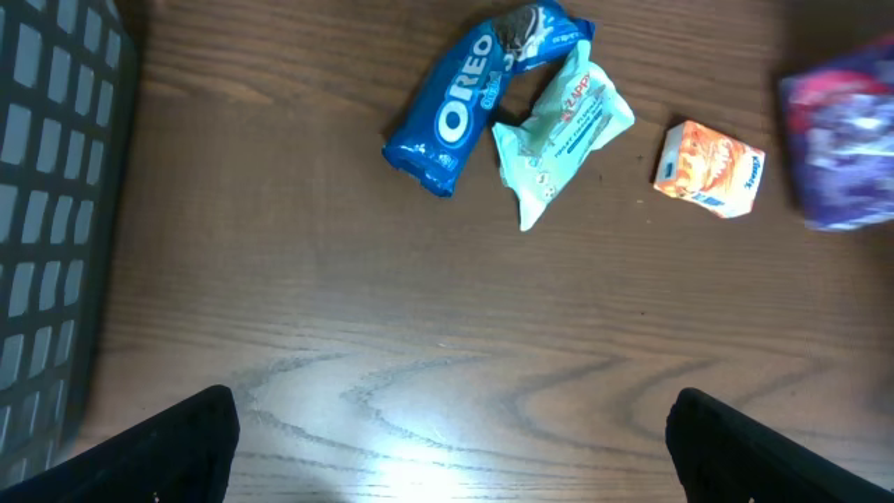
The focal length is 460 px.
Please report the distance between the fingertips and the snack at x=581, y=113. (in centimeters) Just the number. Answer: 26.9
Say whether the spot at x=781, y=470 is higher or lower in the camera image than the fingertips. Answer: lower
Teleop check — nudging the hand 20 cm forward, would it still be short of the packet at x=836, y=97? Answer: yes
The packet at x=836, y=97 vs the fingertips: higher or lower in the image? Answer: higher
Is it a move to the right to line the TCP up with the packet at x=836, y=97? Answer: yes
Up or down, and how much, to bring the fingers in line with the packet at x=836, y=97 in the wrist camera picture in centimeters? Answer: up by 2.7
